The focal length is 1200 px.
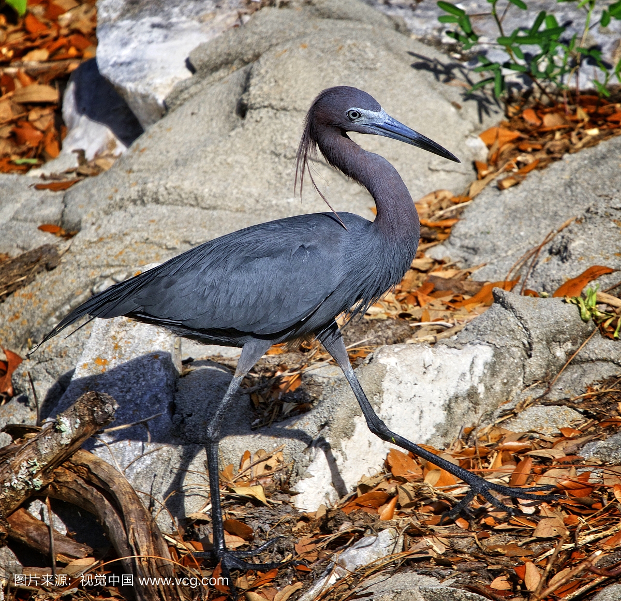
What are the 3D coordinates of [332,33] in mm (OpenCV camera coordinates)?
(206, -2496, 11242)

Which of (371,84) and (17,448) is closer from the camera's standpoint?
(17,448)

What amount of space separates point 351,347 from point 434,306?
93cm

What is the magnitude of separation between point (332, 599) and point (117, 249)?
510cm

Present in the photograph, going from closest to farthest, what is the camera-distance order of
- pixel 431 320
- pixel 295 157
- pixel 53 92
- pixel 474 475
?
pixel 474 475
pixel 431 320
pixel 295 157
pixel 53 92

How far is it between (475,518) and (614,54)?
6852mm

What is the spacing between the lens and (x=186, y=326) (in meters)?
6.50

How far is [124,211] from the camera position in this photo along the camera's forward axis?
10359mm

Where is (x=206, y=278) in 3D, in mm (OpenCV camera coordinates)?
(-554, -116, 6395)

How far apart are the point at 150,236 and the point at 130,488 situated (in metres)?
4.25

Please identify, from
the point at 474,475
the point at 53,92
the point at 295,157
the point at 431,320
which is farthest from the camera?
the point at 53,92

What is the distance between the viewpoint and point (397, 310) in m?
8.87

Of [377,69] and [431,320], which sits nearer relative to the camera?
[431,320]

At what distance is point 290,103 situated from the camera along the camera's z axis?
34.8 feet

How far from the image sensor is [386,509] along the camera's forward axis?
5.99 metres

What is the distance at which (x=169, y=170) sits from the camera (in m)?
10.6

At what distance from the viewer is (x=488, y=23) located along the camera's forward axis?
12414 mm

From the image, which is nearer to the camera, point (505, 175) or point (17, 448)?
point (17, 448)

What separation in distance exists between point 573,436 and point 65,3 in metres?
12.2

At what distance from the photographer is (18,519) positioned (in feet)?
20.2

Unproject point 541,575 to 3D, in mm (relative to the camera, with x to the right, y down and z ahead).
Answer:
(916, 1092, 4777)

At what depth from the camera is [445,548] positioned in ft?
17.5

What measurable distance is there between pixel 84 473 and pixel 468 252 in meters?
4.53
